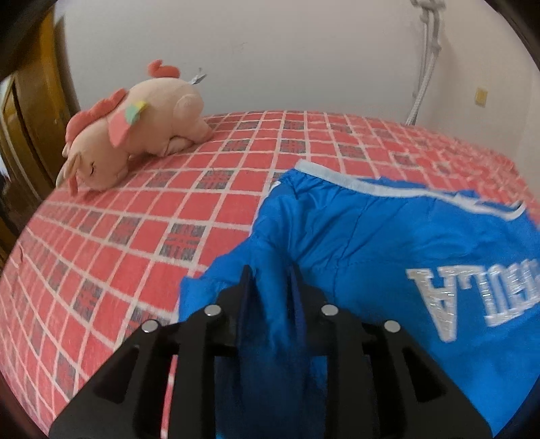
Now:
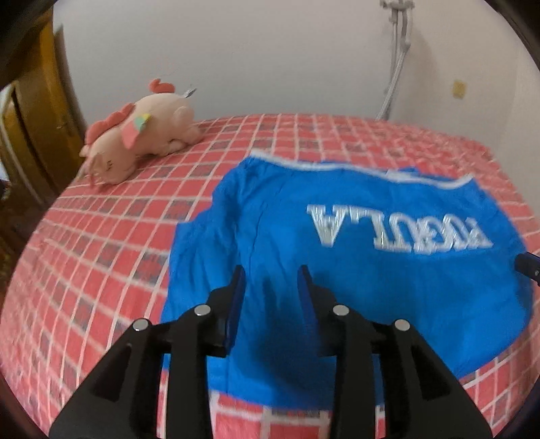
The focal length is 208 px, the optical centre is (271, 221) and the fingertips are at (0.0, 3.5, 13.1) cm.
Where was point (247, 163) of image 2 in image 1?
[294, 182]
